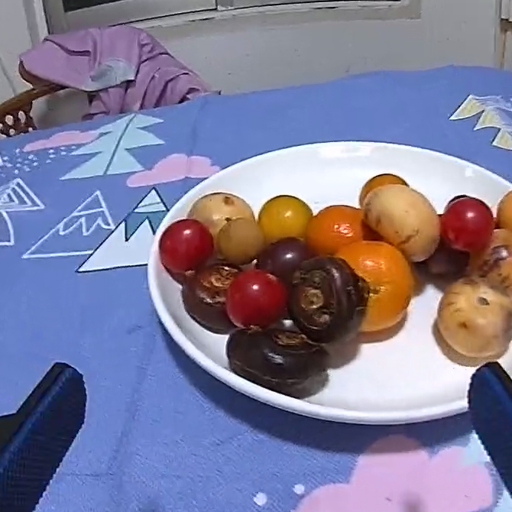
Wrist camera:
If this photo were mirrored left-to-right, would the tan round fruit near <399, 215> then appear to the right of the tomato near <187, 246>?
no

Is the tan round fruit near <399, 215>'s pixel x-coordinate greater than half the image width?
yes

